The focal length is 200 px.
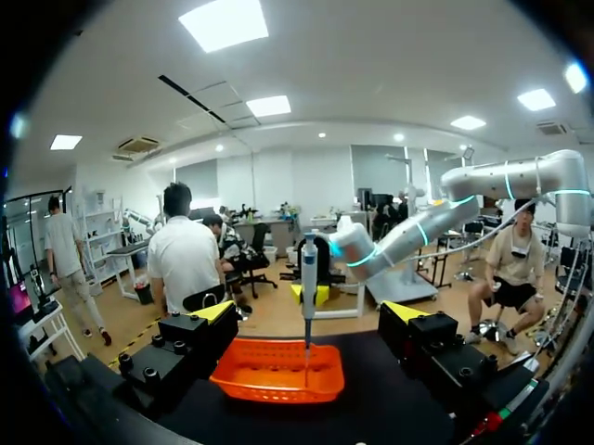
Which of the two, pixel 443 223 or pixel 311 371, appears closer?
pixel 311 371

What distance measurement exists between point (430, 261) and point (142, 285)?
451.4 cm

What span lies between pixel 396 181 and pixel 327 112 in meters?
3.08

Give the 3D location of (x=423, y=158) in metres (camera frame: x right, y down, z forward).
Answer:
(3.534, -2.190, 4.898)

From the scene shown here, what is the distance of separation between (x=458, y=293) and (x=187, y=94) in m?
4.16

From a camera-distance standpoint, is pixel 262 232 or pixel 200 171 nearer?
pixel 262 232

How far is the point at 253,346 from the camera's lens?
0.44 m

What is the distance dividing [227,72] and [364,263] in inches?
88.05

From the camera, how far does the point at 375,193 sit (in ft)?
16.80

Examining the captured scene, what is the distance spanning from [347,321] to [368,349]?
4.596ft

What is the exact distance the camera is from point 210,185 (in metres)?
5.04

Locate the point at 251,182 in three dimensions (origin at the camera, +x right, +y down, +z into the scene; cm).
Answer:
(-147.4, -132.0, 501.3)

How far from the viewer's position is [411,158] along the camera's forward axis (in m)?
4.92

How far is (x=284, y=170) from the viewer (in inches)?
194.47

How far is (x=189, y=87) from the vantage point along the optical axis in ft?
4.93

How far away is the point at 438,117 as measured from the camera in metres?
2.58

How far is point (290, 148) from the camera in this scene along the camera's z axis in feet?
15.85

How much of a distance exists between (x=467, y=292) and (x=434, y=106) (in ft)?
9.33

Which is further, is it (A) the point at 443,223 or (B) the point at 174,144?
(B) the point at 174,144

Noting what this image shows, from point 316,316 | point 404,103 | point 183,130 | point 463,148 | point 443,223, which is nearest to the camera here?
point 443,223

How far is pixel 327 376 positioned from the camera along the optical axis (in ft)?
1.31

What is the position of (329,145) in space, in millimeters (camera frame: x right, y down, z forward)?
(597, -2280, 4825)

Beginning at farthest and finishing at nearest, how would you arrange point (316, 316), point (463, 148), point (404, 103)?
point (463, 148) → point (404, 103) → point (316, 316)
